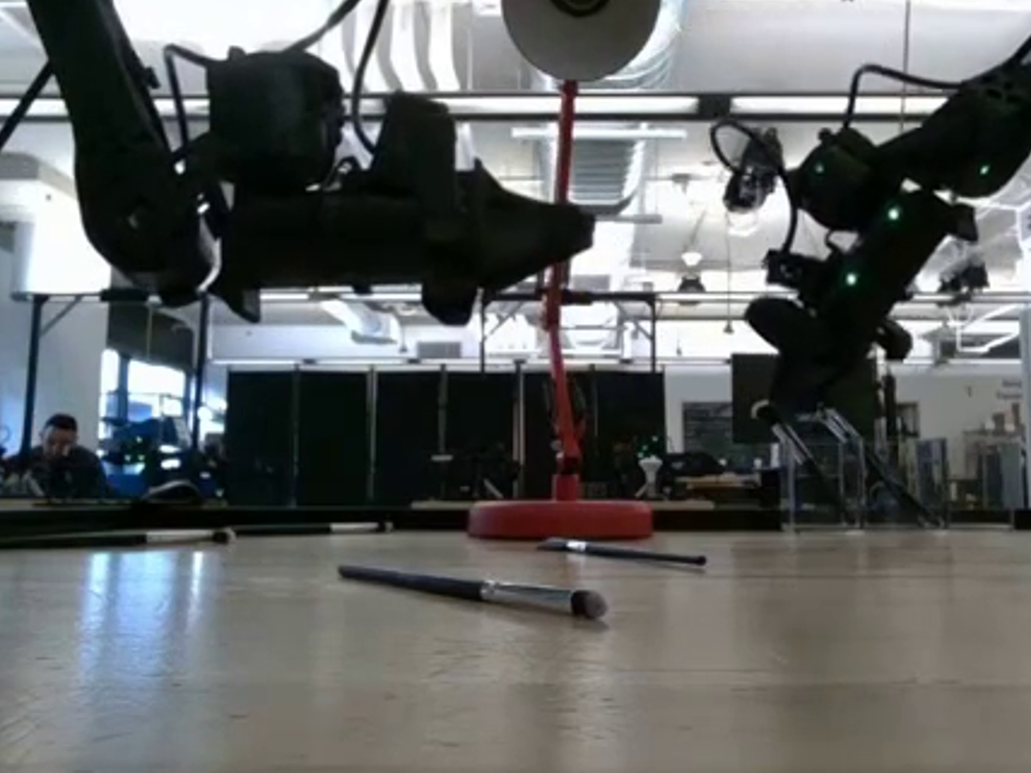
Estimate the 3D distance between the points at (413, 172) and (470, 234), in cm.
6.1
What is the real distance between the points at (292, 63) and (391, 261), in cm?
12.8
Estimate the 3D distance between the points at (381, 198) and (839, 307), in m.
0.377
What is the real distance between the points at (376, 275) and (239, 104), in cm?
12.2
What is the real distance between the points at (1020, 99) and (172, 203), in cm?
54.4
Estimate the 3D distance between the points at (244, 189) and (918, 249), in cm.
47.7
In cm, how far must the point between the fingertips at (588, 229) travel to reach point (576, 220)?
1.9
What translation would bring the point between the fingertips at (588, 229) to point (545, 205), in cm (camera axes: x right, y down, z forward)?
-2.6, -0.9, -2.3
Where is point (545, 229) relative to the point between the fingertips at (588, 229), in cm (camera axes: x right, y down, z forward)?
-2.6, 0.6, -2.5
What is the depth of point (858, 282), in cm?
62.4
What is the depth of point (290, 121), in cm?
44.7
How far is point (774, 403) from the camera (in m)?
0.699
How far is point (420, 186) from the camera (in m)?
0.379
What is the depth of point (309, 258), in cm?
44.4
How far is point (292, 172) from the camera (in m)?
0.457
